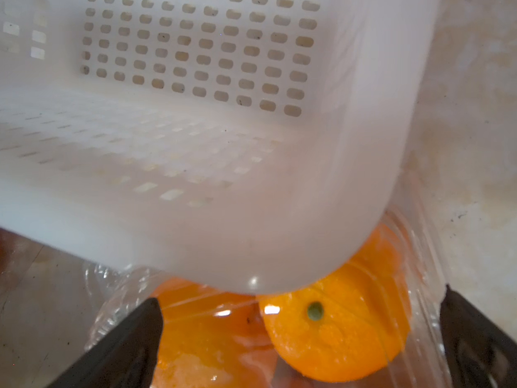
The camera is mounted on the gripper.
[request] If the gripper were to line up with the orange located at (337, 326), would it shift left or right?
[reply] Right, that's it.
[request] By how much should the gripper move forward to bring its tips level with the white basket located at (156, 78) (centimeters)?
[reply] 13.8 centimeters ahead.
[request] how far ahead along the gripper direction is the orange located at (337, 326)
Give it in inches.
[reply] 0.6 inches along the approach axis.
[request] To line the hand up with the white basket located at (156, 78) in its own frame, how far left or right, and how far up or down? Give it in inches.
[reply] Go 3.9 inches left and 1.8 inches up.
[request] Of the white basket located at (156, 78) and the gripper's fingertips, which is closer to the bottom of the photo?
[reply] The gripper's fingertips are closer to the bottom edge than the white basket located at (156, 78).
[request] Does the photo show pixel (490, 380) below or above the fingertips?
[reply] In the photo, pixel (490, 380) is below the fingertips.
